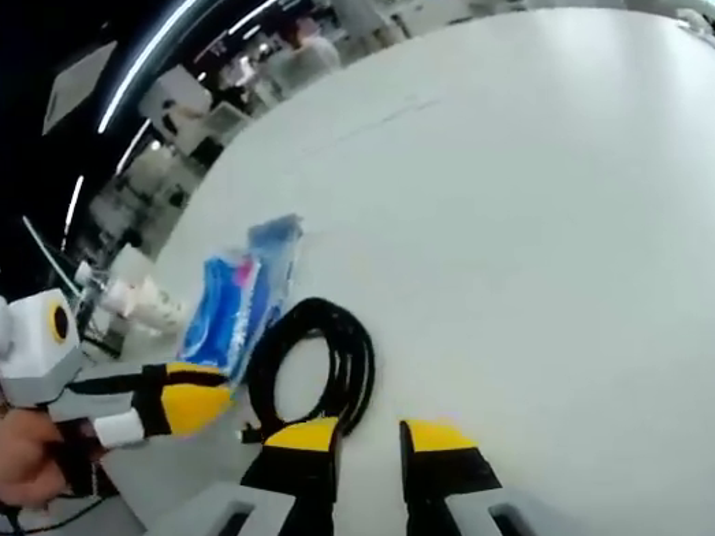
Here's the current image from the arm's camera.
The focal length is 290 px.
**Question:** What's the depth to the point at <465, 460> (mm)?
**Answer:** 68 mm

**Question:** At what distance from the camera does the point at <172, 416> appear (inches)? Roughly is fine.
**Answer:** 5 in

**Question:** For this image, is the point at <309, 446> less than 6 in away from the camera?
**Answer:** yes

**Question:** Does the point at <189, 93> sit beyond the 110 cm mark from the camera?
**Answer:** yes

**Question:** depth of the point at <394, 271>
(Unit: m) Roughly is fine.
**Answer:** 0.21 m

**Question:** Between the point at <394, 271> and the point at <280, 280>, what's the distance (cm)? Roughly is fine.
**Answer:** 11 cm

